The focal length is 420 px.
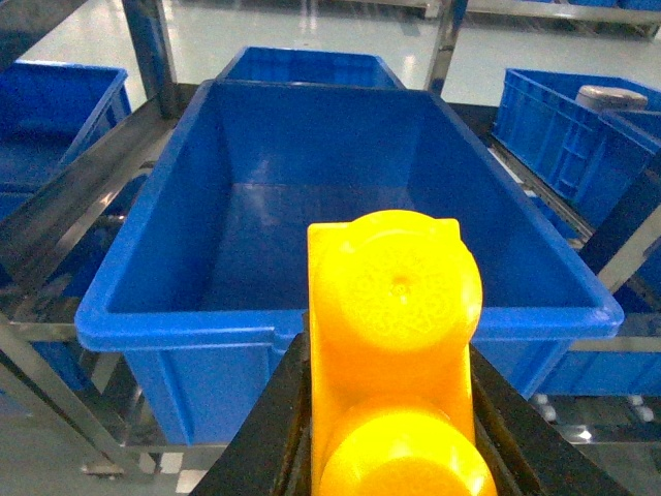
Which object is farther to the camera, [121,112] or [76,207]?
[121,112]

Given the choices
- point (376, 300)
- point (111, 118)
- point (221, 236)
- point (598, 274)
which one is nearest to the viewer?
point (376, 300)

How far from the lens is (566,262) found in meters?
0.323

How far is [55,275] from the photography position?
22.67 inches

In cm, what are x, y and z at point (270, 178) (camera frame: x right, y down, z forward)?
(-12.3, -13.7, 70.8)

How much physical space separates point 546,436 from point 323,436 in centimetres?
3.6

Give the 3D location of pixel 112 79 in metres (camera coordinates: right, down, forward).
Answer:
(-0.601, -0.470, 1.076)

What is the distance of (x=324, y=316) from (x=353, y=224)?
0.65 inches

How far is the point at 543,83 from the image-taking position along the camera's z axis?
1037 millimetres

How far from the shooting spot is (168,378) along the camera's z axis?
10.69 inches

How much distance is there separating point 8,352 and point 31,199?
195 millimetres

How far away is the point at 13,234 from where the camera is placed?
0.507 metres

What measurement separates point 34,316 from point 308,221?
371mm

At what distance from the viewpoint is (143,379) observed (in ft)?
0.927

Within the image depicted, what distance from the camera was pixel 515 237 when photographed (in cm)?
38.8

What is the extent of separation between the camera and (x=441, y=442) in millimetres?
63

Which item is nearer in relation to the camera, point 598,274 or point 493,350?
point 493,350

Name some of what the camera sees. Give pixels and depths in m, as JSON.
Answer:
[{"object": "yellow block", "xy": [395, 341], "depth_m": 0.065}]
